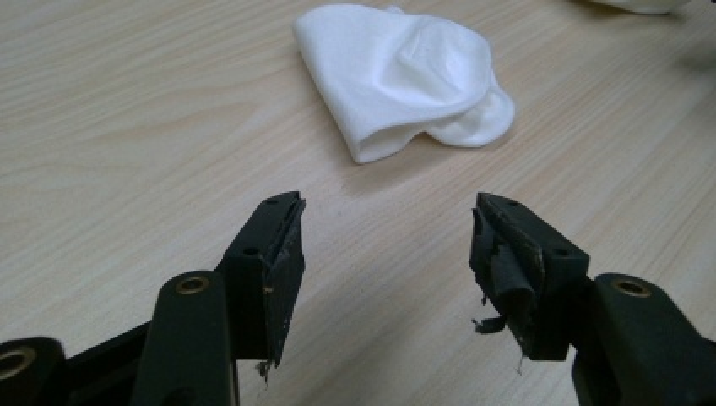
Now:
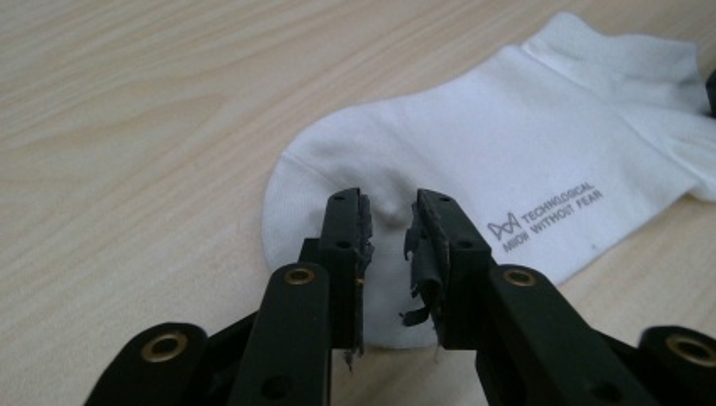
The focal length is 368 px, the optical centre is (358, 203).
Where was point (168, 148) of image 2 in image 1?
[211, 143]
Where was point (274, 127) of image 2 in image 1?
[299, 129]
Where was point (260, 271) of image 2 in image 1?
hidden
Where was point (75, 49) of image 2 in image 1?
[127, 63]
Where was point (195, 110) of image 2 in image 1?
[232, 114]
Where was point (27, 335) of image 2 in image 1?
[106, 287]
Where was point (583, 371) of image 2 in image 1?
on the gripper
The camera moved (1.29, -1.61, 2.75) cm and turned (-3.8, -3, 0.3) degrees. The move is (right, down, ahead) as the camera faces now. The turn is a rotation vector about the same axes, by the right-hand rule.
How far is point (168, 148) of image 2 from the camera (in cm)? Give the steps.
Same point in image 1: (211, 143)
Lens distortion: small
Without the rotation = (211, 143) rotated by (3.8, 3, -0.3) degrees = (231, 120)
Shift in x = 231 - 168 = 63 px
Pixels from centre = 231 - 358 = -127 px
Depth = (focal length × move right - pixels from centre × move ahead) / shift = (368 × 1.29 - (-127) × 2.75) / 63 = (474.72 - (-349.25)) / 63 = 823.97 / 63 = 13.1 cm
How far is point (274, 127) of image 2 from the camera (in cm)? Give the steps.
Same point in image 1: (299, 129)
Lens distortion: small
Without the rotation = (299, 129) rotated by (3.8, 3, -0.3) degrees = (317, 104)
Shift in x = 317 - 274 = 43 px
Pixels from centre = 317 - 358 = -41 px
Depth = (focal length × move right - pixels from centre × move ahead) / shift = (368 × 1.29 - (-41) × 2.75) / 43 = (474.72 - (-112.75)) / 43 = 587.47 / 43 = 13.7 cm
